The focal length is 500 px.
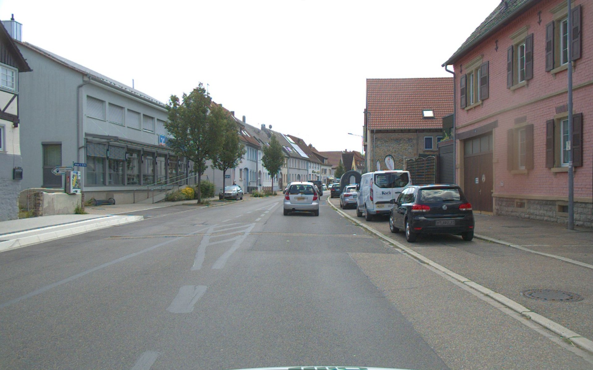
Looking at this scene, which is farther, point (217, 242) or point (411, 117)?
point (411, 117)

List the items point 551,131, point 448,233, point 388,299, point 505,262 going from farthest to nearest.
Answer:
point 551,131
point 448,233
point 505,262
point 388,299

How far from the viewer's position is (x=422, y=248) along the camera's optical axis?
12182 millimetres

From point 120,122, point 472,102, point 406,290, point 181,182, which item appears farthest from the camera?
point 181,182

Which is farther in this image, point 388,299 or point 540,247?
point 540,247

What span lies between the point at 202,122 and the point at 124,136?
5933 mm

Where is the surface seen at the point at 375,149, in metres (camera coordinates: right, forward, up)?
(8.08, 54.30, 3.42)

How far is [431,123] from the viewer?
53.9 meters

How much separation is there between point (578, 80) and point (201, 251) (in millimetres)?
12264

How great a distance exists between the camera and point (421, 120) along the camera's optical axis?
2144 inches

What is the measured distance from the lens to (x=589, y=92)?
1469cm

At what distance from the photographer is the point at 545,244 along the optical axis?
38.9 ft

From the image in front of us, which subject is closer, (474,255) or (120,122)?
(474,255)

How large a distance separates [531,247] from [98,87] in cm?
3049

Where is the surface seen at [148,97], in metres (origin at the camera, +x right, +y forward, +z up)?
(-15.15, 49.39, 7.98)

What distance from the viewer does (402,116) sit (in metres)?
54.9

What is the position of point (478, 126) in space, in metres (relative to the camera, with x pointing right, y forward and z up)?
(8.13, 22.86, 2.41)

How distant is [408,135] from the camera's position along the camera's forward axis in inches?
2125

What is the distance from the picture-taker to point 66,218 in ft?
68.8

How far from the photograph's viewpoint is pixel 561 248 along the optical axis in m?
11.0

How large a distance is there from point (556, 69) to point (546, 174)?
3373 millimetres

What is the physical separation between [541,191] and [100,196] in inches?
1103

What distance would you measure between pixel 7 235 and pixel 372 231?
11.2 metres
